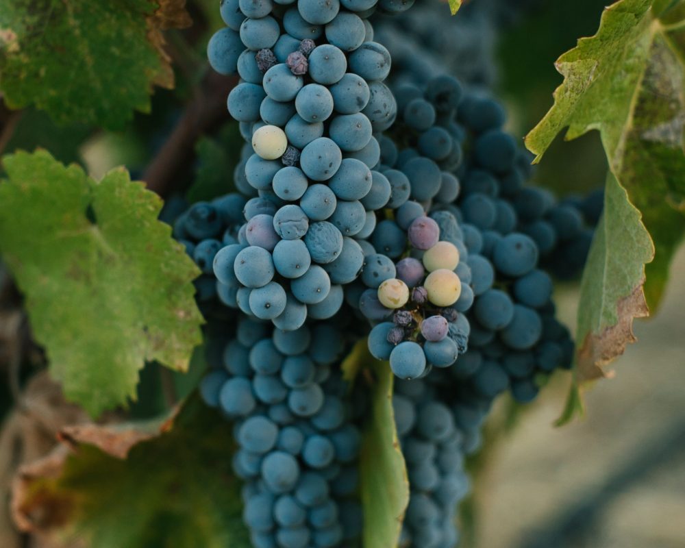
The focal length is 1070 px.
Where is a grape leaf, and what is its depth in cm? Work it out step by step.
Location: (609, 290)
Endpoints: (581, 412), (624, 190)
Size in pixels = sqrt((624 - 581)**2 + (412 - 190)**2) = 226 px
Actual size ~ 8.8 cm
Depth = focal length * actual size / size in pixels = 1070 * 8.8 / 226 = 41.7 cm
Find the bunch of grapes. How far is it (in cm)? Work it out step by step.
Location: (416, 303)
Endpoints: (412, 377), (422, 216)
Size in pixels = sqrt((422 - 412)**2 + (377 - 216)**2) = 161 px
Actual size ~ 6.0 cm
Depth = focal length * actual size / size in pixels = 1070 * 6.0 / 161 = 39.9 cm
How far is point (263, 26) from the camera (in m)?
0.38
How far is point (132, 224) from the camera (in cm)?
44.6
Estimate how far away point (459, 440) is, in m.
0.50
